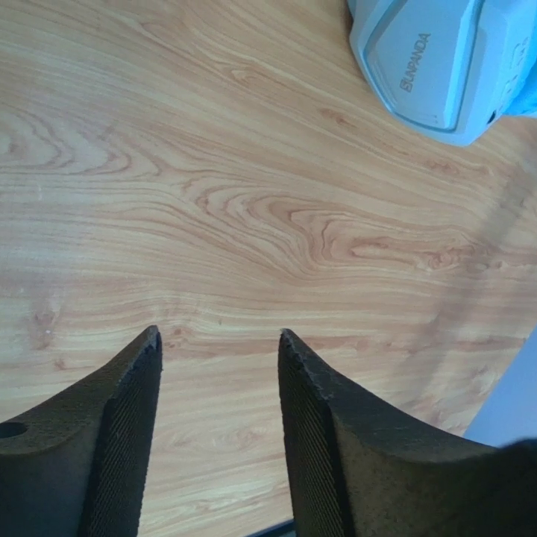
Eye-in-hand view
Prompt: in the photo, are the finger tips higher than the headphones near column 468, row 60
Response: No.

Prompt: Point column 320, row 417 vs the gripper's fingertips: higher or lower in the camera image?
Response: Lower.

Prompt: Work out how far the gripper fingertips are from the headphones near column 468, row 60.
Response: Approximately 8.1 in.

